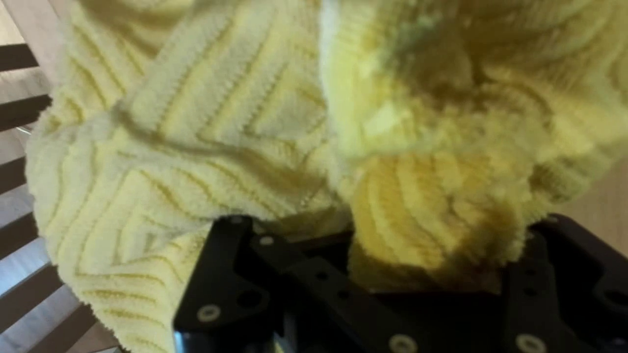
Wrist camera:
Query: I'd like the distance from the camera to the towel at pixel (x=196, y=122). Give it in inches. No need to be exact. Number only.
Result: 5
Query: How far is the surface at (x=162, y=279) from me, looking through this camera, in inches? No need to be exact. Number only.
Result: 5
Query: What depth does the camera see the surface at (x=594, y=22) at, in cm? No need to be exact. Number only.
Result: 9
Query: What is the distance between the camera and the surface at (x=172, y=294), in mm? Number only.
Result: 127
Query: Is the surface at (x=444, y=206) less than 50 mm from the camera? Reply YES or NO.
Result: NO
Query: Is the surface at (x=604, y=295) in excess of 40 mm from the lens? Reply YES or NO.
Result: YES
